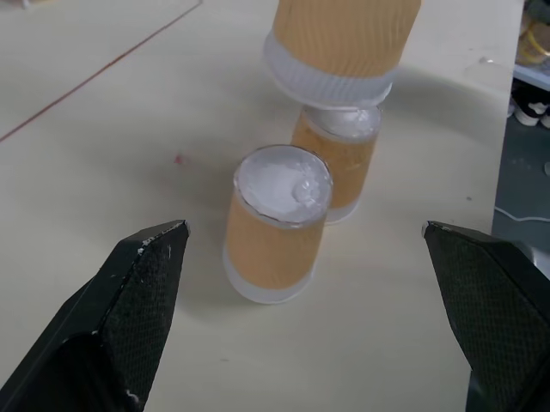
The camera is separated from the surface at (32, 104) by 294 mm.
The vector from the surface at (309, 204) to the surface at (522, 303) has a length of 114 mm.
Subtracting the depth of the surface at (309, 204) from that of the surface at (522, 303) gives -108 mm.
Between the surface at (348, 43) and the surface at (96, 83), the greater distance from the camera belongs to the surface at (96, 83).
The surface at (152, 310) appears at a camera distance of 74 mm.
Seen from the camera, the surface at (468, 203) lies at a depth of 292 mm.
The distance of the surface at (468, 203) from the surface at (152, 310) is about 293 mm.
